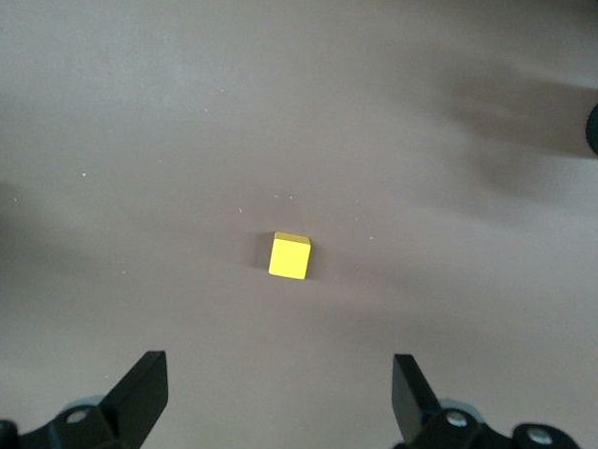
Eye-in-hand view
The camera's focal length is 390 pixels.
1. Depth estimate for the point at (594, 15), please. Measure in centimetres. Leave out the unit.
51.4
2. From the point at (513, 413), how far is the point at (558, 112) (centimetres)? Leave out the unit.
48.7
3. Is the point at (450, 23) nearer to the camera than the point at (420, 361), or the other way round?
point at (450, 23)
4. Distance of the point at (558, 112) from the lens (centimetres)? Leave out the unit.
53.8
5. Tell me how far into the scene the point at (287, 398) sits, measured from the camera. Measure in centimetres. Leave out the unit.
61.3
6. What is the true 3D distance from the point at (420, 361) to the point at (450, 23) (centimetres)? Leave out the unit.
50.1
